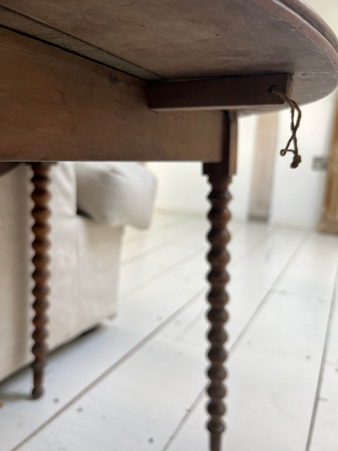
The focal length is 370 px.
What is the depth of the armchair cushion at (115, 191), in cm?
93.2
